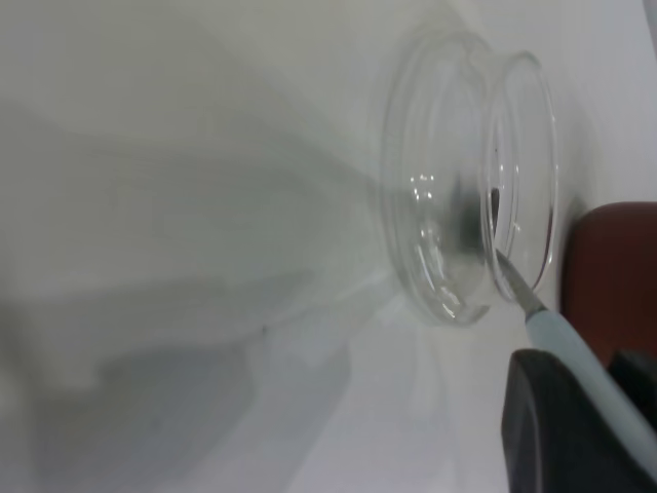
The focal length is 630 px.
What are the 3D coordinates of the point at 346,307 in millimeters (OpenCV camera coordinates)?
(3, 13, 152)

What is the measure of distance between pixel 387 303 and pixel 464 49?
91 mm

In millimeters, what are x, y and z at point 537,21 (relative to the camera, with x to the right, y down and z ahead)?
(85, -99, 268)

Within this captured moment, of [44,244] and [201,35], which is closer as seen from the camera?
[44,244]

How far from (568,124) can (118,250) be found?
27.0cm

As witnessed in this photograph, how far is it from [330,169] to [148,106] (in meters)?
0.052

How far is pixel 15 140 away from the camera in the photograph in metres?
0.083

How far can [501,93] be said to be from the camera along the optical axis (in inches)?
9.21

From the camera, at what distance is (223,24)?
113 millimetres

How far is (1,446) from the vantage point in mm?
84

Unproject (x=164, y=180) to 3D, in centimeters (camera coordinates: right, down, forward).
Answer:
(-2.8, -1.2, 10.4)

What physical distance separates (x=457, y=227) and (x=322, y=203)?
0.254ft

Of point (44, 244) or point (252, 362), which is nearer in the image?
point (44, 244)

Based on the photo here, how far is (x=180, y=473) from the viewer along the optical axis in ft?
0.362

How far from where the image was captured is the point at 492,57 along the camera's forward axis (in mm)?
225

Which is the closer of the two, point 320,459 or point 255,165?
point 255,165

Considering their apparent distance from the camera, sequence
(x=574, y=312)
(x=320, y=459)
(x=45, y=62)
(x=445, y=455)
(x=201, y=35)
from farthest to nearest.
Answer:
(x=574, y=312), (x=445, y=455), (x=320, y=459), (x=201, y=35), (x=45, y=62)

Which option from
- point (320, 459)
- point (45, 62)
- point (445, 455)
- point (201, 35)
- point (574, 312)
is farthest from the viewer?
point (574, 312)

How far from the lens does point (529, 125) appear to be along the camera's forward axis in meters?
0.263

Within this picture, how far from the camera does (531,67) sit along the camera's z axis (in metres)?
0.261

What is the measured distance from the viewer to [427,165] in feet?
0.611

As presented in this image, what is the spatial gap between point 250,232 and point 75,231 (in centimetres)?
3.7

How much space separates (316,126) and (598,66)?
294 millimetres
